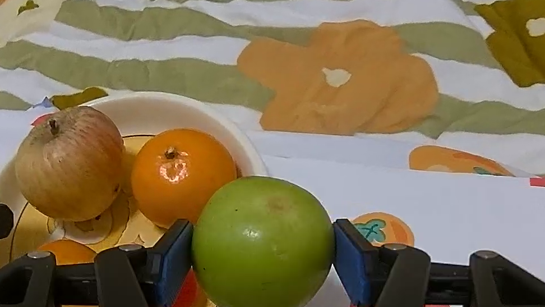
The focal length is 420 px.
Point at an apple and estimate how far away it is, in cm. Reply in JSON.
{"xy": [263, 238], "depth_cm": 11.6}
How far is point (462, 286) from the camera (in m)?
0.08
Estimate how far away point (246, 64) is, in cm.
60.7
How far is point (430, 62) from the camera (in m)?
0.56
